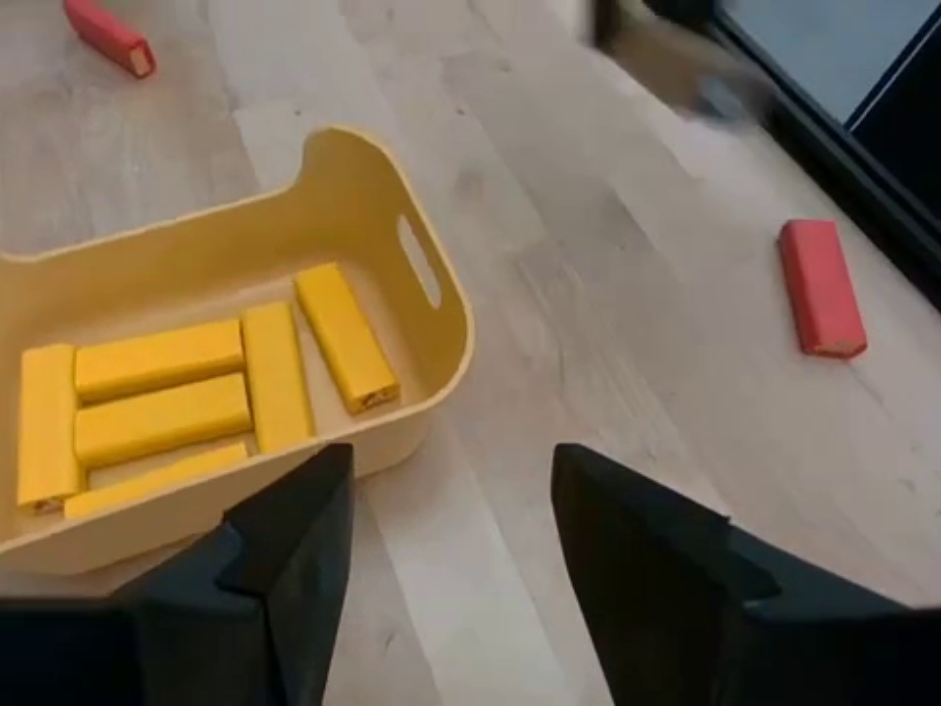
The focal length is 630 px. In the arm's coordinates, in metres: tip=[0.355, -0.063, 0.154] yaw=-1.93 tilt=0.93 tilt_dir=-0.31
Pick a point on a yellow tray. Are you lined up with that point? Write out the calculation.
Yellow tray: at (161, 393)
Going straight down, the gripper lands at: (449, 623)
Error right in the image ≈ -0.123 m
Error up in the image ≈ 0.091 m
Image right, in the arm's axes = (cos(yaw), sin(yaw)) = (cos(-1.93), sin(-1.93)) = (-0.352, -0.936)
Image up, in the arm's axes = (-sin(yaw), cos(yaw)) = (0.936, -0.352)
Move = error right × image right + error up × image up = -0.123 × (-0.352, -0.936) + 0.091 × (0.936, -0.352) = (0.128, 0.083) m
New position = tip + move = (0.355, -0.063) + (0.128, 0.083) = (0.483, 0.020) m
Distance to move = √(0.128² + 0.083²) = 0.153 m
Lined up (within 0.02 m)? 0.153 ≥ 0.02, so no
